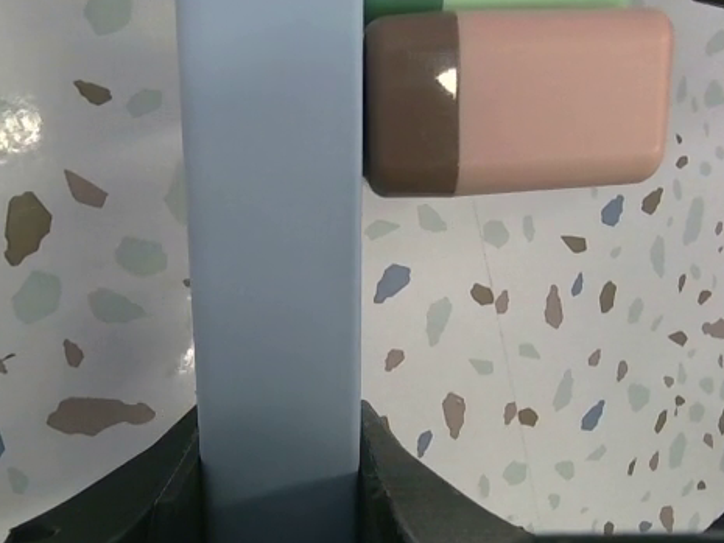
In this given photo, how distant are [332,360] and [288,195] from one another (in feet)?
0.09

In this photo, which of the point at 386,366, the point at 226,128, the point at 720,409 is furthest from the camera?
the point at 720,409

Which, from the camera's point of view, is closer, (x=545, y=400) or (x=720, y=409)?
(x=545, y=400)

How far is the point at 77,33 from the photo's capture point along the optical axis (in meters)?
0.17

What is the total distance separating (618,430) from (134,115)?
28.1cm

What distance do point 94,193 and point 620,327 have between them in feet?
0.85

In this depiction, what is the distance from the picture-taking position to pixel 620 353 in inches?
12.51

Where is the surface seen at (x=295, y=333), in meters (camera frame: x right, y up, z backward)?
(-0.010, -0.010, -0.092)

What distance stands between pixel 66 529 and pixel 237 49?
6.6cm

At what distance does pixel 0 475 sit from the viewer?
6.46 inches

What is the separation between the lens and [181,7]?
8.2 centimetres

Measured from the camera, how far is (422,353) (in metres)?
0.25

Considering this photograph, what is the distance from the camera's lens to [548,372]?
28.9 cm

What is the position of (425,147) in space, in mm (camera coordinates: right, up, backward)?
(9, 18, -91)

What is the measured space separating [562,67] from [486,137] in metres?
0.01

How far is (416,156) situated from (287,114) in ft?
0.07

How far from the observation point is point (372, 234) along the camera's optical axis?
0.23 metres

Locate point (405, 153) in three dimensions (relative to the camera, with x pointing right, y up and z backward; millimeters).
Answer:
(6, 17, -91)

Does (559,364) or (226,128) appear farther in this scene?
(559,364)

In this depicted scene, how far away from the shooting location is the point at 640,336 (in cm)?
32.7

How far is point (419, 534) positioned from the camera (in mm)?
70

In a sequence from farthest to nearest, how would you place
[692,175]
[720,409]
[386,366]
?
1. [720,409]
2. [692,175]
3. [386,366]

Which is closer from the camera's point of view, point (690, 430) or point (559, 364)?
point (559, 364)
